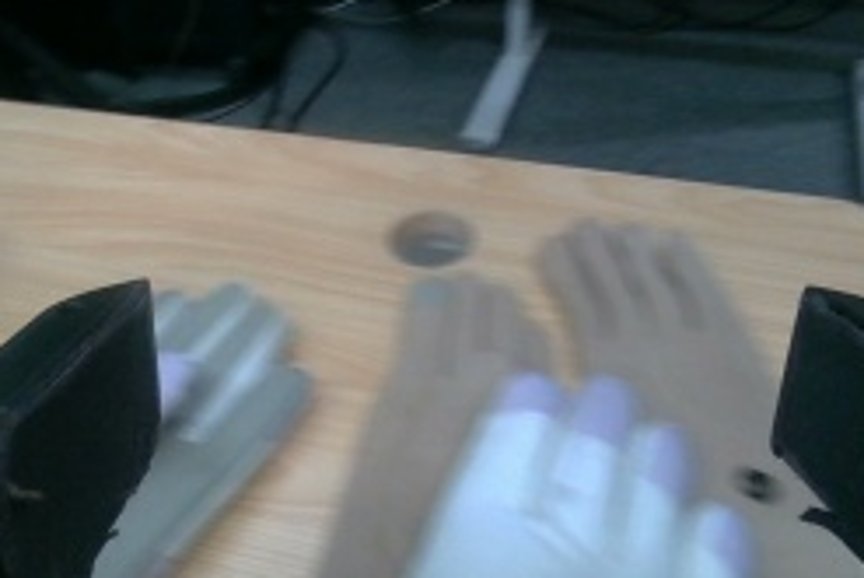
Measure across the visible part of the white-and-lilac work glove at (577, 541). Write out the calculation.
Actual size ≈ 12.1 cm
Edge pixels: (425, 541), (750, 541)
Size in pixels = 750 − 425 = 325 px
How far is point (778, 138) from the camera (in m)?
1.504
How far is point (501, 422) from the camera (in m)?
0.299
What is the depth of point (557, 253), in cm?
41.7
